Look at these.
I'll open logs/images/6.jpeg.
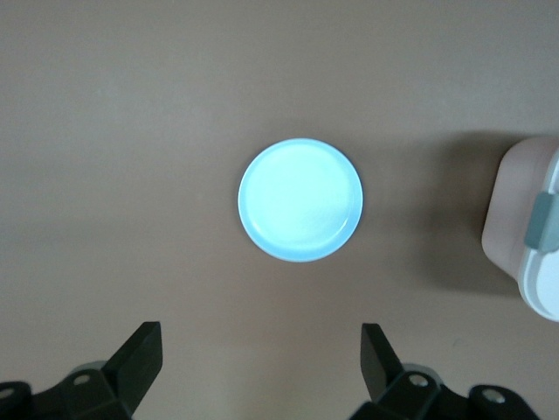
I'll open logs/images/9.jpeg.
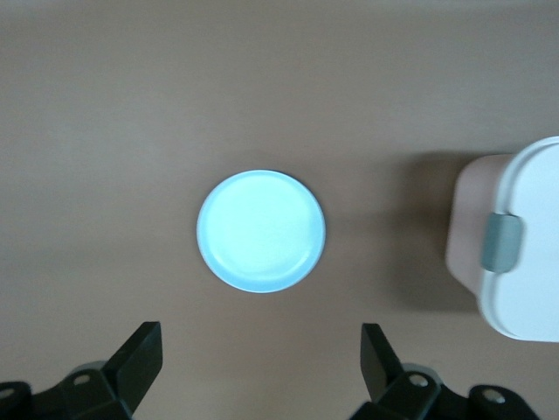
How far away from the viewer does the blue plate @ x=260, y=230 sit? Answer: 0.512 metres.
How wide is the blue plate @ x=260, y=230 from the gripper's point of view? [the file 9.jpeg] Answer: 0.190 metres.
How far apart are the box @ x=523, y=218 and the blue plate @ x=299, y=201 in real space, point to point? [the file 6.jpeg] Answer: 0.292 metres.
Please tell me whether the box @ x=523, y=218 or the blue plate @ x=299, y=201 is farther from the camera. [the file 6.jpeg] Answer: The blue plate.
